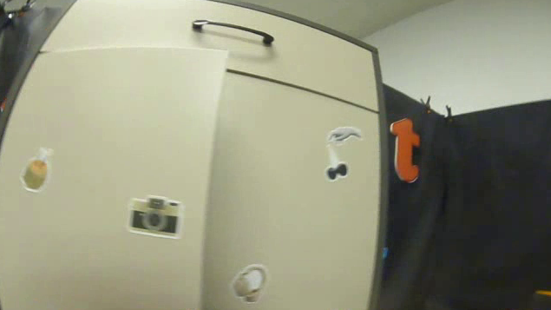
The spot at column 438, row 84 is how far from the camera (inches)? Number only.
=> 54.5
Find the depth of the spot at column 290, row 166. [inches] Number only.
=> 13.1
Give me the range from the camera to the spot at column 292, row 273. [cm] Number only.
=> 29.2
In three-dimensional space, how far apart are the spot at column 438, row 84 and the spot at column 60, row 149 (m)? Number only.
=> 1.720
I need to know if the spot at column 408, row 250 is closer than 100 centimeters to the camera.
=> Yep.
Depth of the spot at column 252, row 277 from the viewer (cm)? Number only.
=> 27.3
